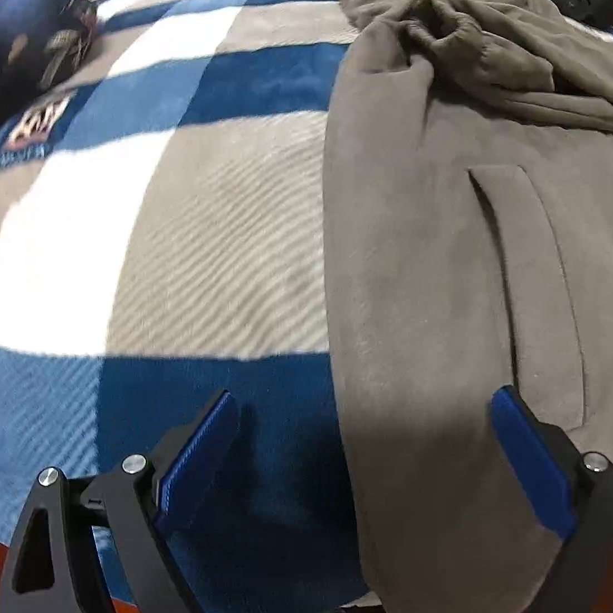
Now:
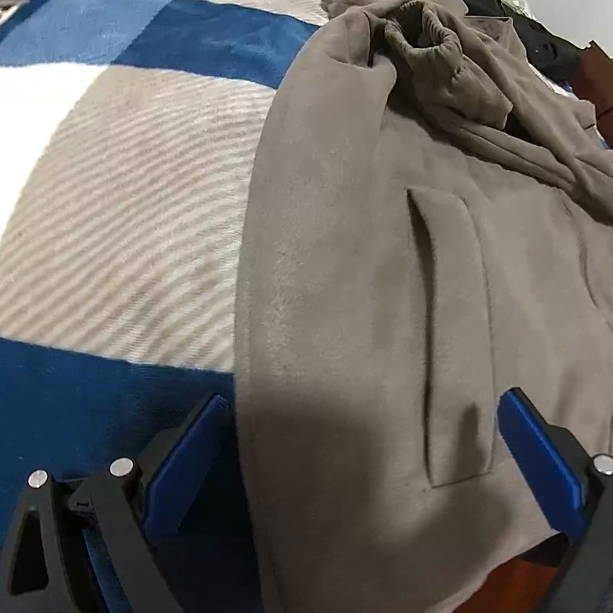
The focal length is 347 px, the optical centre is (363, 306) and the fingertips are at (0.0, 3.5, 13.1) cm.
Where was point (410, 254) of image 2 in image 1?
[481, 228]
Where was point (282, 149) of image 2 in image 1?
[341, 163]
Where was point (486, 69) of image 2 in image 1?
[513, 38]
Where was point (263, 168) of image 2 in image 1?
[329, 183]
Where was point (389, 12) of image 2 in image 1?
[406, 13]
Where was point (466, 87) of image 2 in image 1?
[498, 61]
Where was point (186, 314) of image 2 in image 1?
[285, 313]
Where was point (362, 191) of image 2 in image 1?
[421, 182]
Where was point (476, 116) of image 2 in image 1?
[521, 86]
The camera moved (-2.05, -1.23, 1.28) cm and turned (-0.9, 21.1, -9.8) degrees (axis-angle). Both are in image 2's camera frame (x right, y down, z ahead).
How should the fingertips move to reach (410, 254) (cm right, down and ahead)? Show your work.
Match in image 1: (481, 228)
Lens distortion: too large to triangulate
Depth ~ 15.8 cm
Right of the camera = (x - centre x) * depth / focal length = (410 - 363) * 15.8 / 347 = 2.1 cm
Down from the camera = (y - centre y) * depth / focal length = (254 - 306) * 15.8 / 347 = -2.4 cm
From the fingertips = (right, down, depth) - fingertips = (2.1, -2.4, 15.8) - (0.0, 3.5, 13.1) = (2.1, -5.9, 2.7) cm
Would closing now pinch that exact spot? no
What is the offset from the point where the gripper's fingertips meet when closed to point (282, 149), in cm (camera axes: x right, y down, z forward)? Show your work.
Match in image 1: (341, 163)
Lens distortion: too large to triangulate
Depth ~ 12.9 cm
Right of the camera ~ -3.3 cm
Down from the camera ~ -6.4 cm
From the fingertips = (right, down, depth) - fingertips = (-3.3, -6.4, 12.9) - (0.0, 3.5, 13.1) = (-3.3, -9.9, -0.2) cm
Would closing now pinch that exact spot? no
